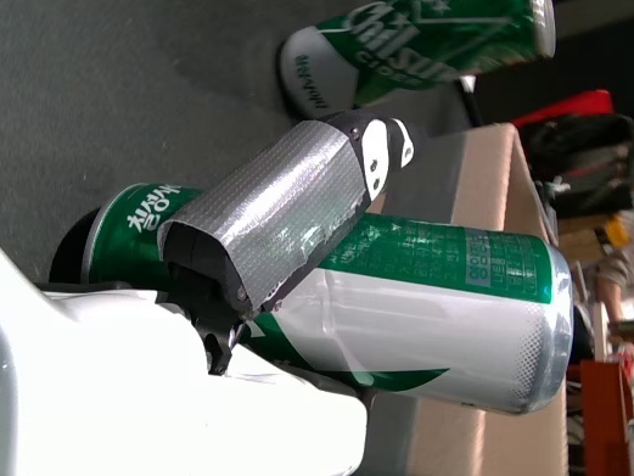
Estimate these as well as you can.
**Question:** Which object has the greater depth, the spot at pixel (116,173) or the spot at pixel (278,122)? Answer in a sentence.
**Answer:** It's the spot at pixel (278,122).

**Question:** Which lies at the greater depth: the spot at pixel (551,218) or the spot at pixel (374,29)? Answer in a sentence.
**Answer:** The more distant is the spot at pixel (551,218).

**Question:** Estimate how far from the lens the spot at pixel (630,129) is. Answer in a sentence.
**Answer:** I'd estimate 1629 mm.

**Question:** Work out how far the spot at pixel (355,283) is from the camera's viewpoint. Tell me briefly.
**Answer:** Close to 131 mm.

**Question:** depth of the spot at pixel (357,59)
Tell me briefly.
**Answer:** Roughly 238 mm.

